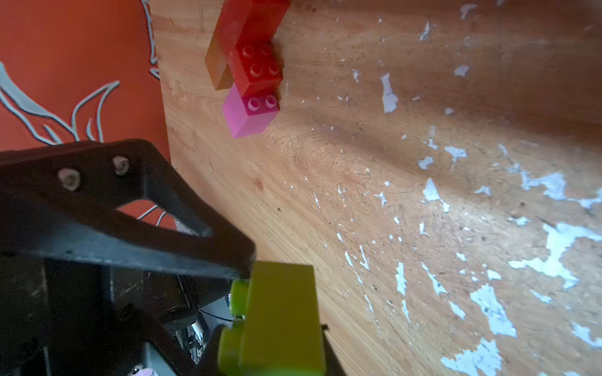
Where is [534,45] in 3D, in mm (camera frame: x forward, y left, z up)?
(116, -85, 49)

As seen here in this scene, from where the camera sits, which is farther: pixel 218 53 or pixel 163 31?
pixel 163 31

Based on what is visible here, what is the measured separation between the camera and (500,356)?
0.159 meters

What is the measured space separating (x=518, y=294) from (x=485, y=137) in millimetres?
67

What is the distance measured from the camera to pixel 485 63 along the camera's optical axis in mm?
129

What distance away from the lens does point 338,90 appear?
19.3cm

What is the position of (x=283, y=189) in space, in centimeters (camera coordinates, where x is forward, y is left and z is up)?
(27.3, 1.8, 0.0)

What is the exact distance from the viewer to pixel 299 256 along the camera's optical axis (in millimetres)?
283

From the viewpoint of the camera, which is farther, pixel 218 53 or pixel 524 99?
pixel 218 53

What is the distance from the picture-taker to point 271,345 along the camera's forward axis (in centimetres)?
7.3

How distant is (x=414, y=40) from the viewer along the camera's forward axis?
14.8 centimetres

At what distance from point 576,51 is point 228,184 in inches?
13.06

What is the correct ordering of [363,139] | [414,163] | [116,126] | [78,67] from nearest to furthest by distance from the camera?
[414,163] → [363,139] → [78,67] → [116,126]

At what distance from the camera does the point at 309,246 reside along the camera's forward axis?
0.869 ft

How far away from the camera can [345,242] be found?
22.6 centimetres

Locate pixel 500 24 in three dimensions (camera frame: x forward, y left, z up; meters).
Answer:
(0.121, -0.077, 0.060)

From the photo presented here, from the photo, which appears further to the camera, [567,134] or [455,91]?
[455,91]

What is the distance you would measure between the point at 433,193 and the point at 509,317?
0.061 metres

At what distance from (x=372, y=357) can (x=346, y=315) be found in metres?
0.031

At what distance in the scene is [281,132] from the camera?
254mm

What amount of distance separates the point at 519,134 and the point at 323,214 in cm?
13.8

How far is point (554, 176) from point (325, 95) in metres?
0.125

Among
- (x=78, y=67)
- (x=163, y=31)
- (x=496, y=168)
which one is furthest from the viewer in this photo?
(x=78, y=67)
